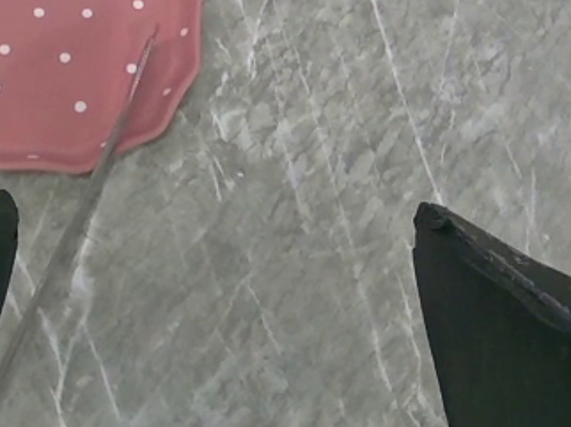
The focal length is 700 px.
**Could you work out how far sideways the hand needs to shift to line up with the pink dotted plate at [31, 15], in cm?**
12.6 cm left

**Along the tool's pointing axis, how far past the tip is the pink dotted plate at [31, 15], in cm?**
24.4 cm

